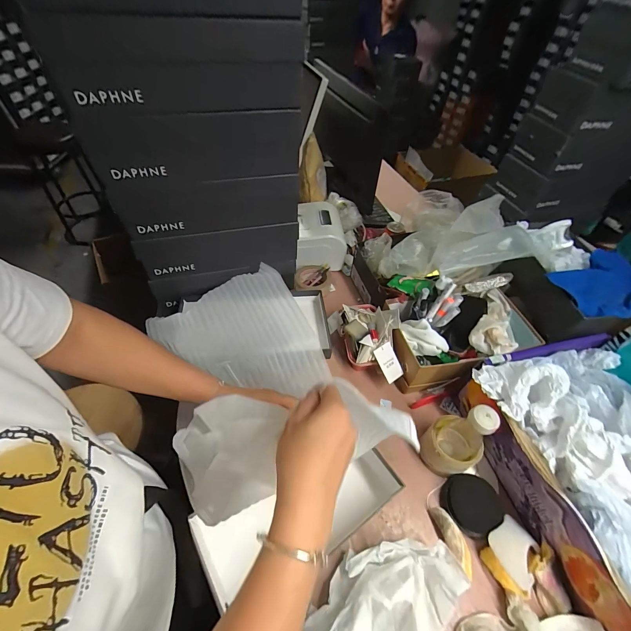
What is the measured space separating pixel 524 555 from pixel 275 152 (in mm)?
725

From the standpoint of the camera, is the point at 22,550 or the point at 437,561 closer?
the point at 22,550

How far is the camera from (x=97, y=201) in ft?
5.937

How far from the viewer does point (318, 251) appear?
0.857 m

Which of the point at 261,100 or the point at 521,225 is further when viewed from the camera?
the point at 521,225

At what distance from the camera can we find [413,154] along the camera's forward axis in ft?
5.935

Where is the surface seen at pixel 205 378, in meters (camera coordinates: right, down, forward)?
(-0.155, 0.088, 0.433)

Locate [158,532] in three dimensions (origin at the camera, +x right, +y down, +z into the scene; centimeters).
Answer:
(-17.8, 24.5, 34.9)

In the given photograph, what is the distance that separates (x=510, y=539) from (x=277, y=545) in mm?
469

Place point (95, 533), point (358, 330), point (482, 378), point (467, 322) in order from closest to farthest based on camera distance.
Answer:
1. point (95, 533)
2. point (482, 378)
3. point (358, 330)
4. point (467, 322)

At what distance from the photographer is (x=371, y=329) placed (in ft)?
2.249

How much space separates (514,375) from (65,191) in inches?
92.73

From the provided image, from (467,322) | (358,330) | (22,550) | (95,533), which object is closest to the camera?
(22,550)

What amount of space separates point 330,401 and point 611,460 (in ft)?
1.387

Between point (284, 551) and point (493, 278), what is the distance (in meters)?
0.751

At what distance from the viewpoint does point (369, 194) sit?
1.106 metres

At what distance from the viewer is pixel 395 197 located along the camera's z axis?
3.604 feet

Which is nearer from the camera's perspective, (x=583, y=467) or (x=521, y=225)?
(x=583, y=467)

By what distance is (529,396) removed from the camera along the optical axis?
51.1cm

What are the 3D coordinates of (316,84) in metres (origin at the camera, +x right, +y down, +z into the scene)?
(0.002, -0.625, 0.833)

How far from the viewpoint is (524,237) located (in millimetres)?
716

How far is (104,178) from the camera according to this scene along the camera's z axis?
0.438 meters

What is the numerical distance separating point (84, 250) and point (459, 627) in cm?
225.0
